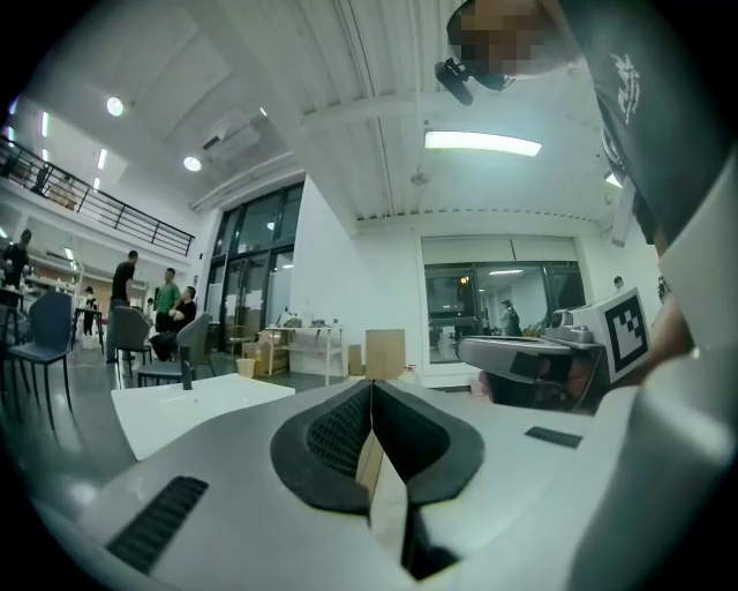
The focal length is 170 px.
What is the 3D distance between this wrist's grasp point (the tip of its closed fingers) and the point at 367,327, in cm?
263.1

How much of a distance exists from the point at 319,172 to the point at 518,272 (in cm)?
345.1

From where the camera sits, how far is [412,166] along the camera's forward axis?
1.801 metres

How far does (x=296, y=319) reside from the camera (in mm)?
2327

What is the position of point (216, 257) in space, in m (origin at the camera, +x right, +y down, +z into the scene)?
(-4.476, -1.005, 4.083)

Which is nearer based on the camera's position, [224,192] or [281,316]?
[281,316]

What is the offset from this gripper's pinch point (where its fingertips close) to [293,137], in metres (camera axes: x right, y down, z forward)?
(-0.679, -1.430, 1.061)

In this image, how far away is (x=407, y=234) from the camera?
9.316ft

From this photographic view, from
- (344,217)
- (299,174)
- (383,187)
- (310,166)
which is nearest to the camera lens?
(310,166)

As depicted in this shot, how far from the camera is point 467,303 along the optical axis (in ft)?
8.675

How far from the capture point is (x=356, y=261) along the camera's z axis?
2.927 m

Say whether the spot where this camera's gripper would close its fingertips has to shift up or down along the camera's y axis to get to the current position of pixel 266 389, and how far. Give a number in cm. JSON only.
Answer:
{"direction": "down", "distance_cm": 37.0}

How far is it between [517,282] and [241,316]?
19.165 feet

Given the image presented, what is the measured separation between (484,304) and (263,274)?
4.562m

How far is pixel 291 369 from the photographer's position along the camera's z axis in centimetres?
263.7

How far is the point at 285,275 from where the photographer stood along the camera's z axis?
3608 millimetres

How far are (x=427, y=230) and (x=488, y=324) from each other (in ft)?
6.199

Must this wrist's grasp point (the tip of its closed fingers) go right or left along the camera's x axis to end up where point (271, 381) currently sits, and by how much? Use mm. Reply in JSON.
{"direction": "left", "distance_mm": 1351}

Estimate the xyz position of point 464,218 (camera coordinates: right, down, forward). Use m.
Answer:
(1.646, -1.272, 2.656)

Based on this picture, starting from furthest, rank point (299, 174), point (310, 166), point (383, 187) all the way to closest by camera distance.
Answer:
point (299, 174), point (383, 187), point (310, 166)

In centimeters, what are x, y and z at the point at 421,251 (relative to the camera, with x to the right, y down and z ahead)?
(86.6, -67.9, 275.4)

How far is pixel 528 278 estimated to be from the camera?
2476mm

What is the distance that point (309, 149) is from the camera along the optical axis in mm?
1337

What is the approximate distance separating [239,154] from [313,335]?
16.355 ft

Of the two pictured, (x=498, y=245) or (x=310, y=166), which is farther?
(x=498, y=245)

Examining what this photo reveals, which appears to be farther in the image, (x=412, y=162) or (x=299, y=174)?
(x=299, y=174)

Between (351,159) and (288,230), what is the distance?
2.756m
